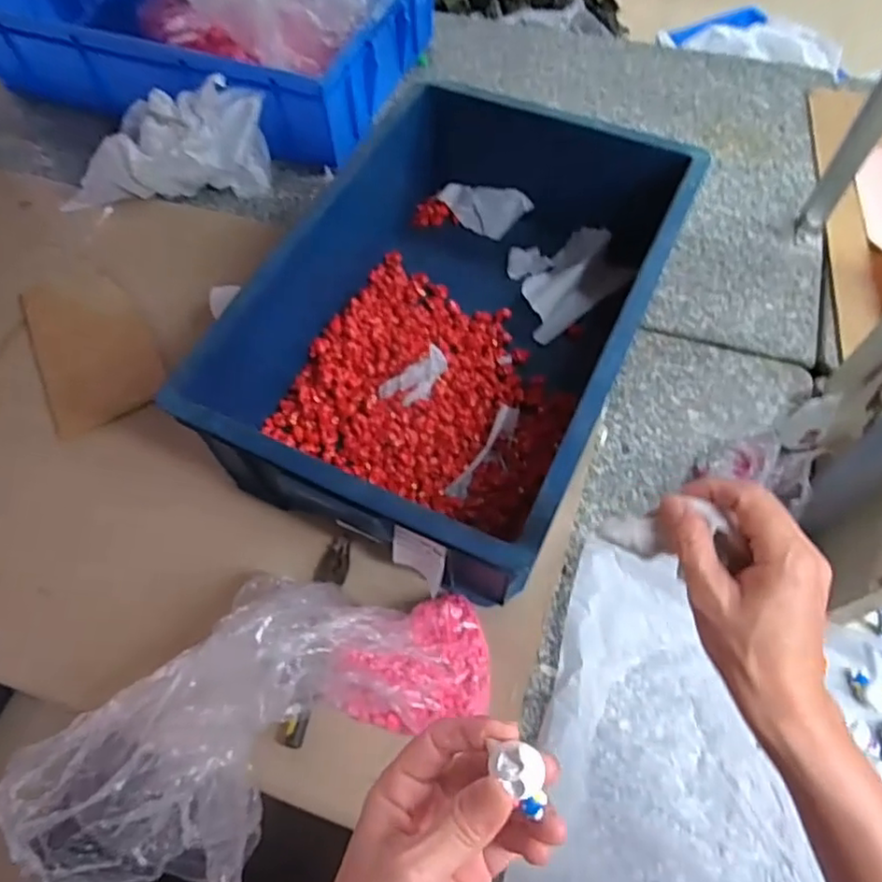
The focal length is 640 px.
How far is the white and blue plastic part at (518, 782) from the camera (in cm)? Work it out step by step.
Edge pixels: (524, 742), (525, 817)
Physical size: about 3.2 cm
Size in pixels = sqrt((525 - 524)^2 + (817 - 742)^2) = 75 px
Depth = focal length * physical size / size in pixels = 640 * 3.2 / 75 = 27.3 cm
